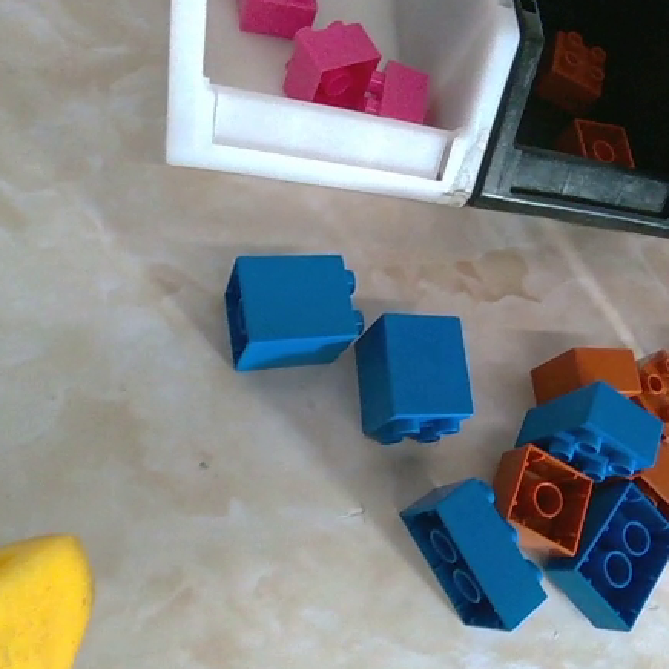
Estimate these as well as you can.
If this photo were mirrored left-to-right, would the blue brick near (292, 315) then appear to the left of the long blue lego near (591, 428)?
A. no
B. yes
A
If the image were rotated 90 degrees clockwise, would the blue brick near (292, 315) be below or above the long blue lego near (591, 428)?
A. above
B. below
A
